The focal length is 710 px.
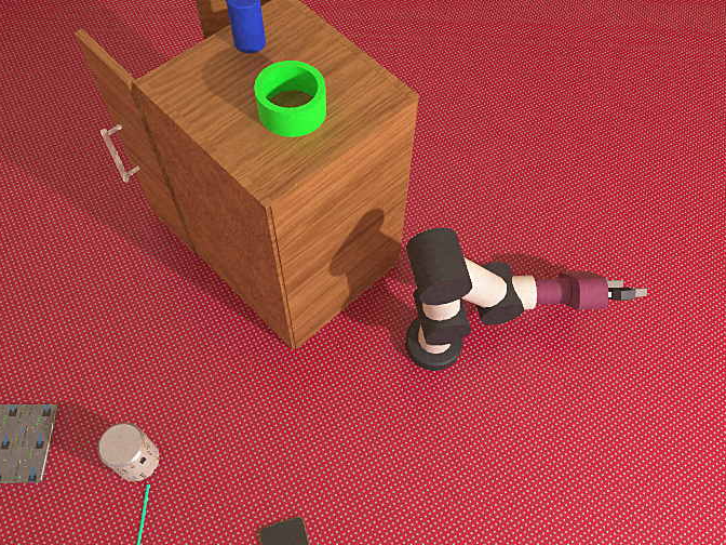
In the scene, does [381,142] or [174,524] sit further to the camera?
[174,524]

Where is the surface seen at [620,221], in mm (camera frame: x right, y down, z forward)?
(564, -112, 1519)

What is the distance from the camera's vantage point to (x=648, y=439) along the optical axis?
4.227 ft

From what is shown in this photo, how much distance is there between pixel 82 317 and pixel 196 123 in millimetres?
579

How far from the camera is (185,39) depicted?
1.749 meters

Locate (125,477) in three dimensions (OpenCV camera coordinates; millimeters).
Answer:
(-399, 345, 1215)

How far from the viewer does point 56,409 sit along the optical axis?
1304 mm

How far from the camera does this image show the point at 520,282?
50.98 inches

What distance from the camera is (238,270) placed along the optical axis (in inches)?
50.64

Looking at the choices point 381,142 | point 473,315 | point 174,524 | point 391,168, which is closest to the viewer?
point 381,142

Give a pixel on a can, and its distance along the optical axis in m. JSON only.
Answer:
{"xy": [128, 451], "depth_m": 1.161}

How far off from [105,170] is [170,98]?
1.999ft

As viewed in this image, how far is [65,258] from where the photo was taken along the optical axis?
1.453 metres

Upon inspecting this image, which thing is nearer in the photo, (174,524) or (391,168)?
(391,168)

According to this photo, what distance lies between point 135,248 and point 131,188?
15.0 centimetres

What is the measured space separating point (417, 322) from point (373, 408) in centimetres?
18.3

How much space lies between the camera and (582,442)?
1285 millimetres

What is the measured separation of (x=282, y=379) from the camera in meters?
1.337
